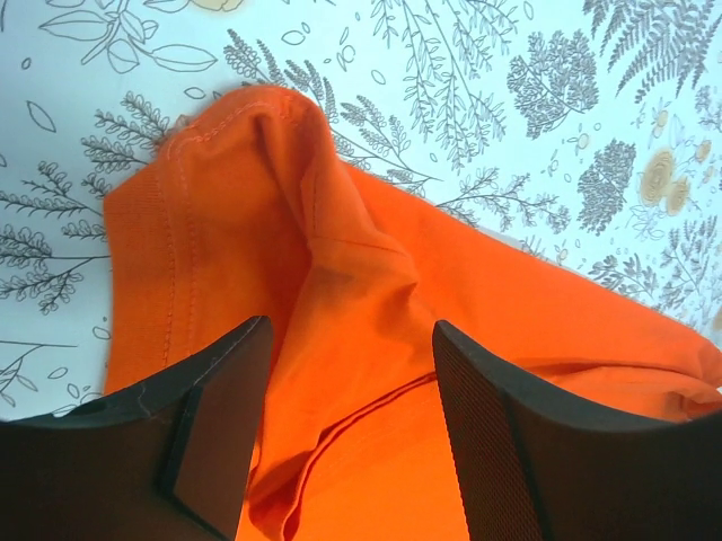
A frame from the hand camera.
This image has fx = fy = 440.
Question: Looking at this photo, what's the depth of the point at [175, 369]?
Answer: Roughly 97 millimetres from the viewpoint.

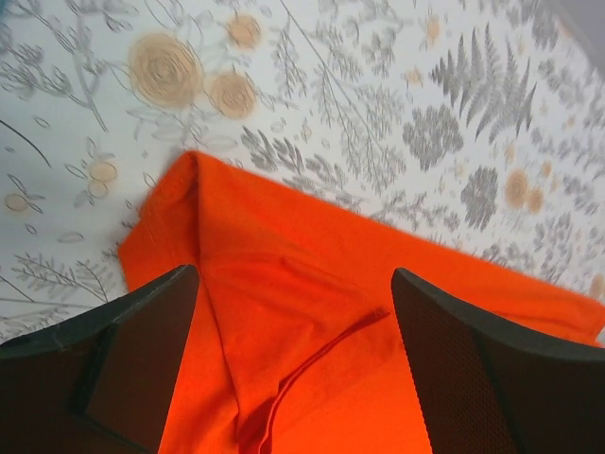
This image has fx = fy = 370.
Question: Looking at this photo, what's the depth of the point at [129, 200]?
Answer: Roughly 206 millimetres from the viewpoint.

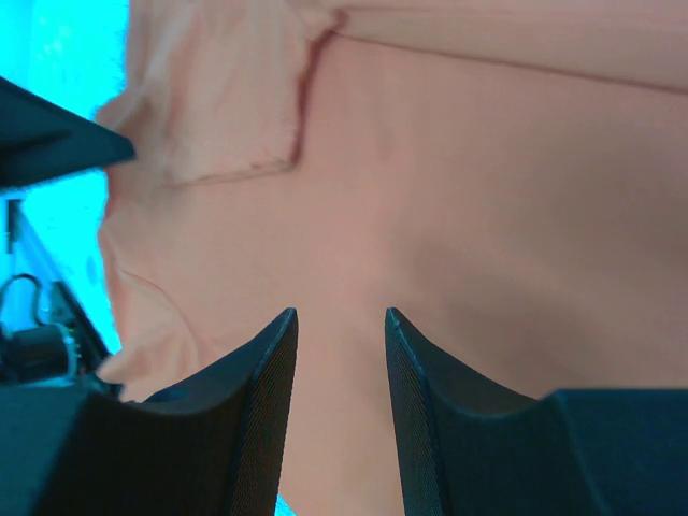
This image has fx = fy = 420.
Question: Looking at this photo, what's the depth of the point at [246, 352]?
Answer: Roughly 102 millimetres from the viewpoint.

